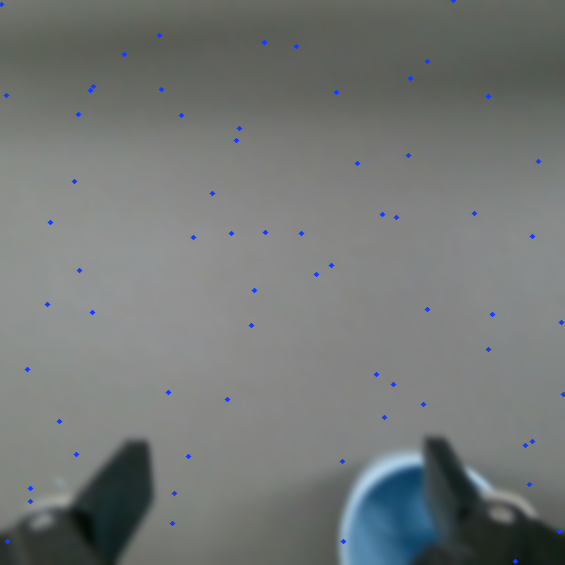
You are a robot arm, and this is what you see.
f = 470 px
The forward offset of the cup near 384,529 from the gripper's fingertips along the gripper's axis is 4.7 inches.
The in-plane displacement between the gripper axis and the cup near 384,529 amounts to 2.0 inches right and 3.8 inches down.
